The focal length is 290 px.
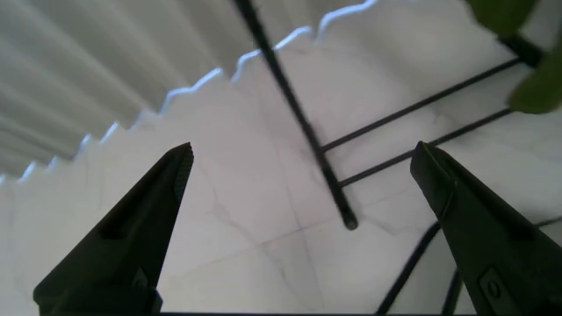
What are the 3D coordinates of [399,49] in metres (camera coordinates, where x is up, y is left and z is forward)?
(0.411, -0.450, 1.058)

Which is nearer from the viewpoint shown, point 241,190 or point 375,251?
point 375,251

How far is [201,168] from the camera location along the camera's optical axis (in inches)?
43.84

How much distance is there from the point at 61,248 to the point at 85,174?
0.342 m

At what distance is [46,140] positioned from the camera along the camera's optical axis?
1285 mm

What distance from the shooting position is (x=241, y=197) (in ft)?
3.259

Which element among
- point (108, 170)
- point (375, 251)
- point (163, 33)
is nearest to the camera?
point (375, 251)

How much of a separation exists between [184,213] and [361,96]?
0.768 m

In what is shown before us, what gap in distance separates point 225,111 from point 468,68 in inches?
35.59

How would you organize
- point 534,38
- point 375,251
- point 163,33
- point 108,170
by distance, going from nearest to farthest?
1. point 375,251
2. point 534,38
3. point 163,33
4. point 108,170

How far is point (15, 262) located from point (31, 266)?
109 millimetres

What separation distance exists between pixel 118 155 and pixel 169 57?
51.5 centimetres

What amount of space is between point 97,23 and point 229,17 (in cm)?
47.1

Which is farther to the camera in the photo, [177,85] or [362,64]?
[177,85]

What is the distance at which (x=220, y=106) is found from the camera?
123.2 centimetres

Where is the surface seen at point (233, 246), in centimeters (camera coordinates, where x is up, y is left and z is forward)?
(-28.3, 14.9, 92.3)

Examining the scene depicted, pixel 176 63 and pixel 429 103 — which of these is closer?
pixel 429 103

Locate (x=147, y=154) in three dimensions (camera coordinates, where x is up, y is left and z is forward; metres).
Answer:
(0.019, 0.579, 1.244)

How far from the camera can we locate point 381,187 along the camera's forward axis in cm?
85.3

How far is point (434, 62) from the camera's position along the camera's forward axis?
983 millimetres

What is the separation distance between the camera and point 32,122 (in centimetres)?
120.3

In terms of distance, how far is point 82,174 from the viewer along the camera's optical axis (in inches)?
52.19

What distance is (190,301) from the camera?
88.4 cm
